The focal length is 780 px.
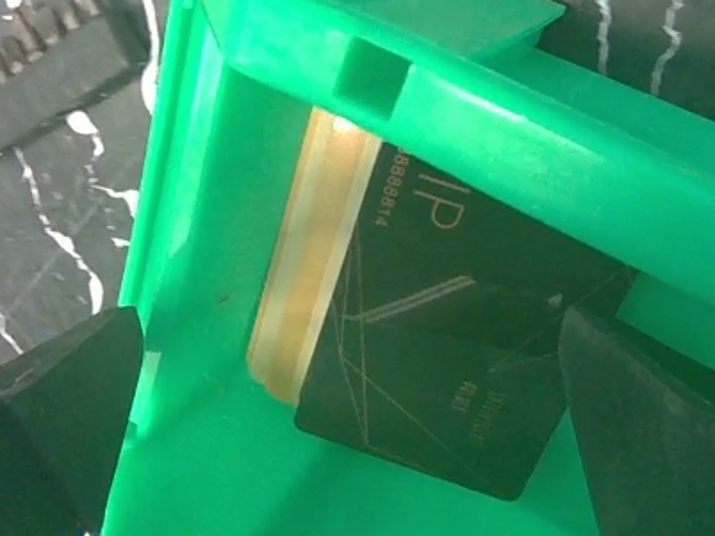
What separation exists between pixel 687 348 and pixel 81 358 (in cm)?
10.8

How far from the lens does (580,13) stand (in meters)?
0.141

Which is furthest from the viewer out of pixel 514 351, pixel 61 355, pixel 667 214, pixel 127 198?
pixel 127 198

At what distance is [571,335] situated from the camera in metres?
0.141

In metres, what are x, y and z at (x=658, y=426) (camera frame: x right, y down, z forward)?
(0.040, 0.021, 0.102)

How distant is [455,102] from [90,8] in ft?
0.390

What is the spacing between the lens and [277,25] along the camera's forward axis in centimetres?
9.5

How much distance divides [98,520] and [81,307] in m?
0.109

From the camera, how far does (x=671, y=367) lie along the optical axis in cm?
10.5

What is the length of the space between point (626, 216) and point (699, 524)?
0.121 ft

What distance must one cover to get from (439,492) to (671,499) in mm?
73

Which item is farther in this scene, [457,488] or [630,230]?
[457,488]

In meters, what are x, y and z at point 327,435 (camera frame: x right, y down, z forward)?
(-0.006, 0.036, 0.169)

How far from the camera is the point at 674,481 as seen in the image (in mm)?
97

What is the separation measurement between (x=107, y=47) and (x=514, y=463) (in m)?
0.129

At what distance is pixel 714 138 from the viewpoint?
13.0 cm

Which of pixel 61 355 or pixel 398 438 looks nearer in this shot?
pixel 61 355

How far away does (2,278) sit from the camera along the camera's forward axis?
232 millimetres

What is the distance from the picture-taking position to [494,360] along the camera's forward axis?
157mm

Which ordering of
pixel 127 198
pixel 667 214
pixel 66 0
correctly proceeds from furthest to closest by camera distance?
pixel 127 198 > pixel 66 0 > pixel 667 214

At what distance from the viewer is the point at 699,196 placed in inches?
3.39

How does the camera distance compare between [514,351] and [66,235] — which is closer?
[514,351]

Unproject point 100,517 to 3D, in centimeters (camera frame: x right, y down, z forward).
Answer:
(-4.2, 4.0, 12.7)
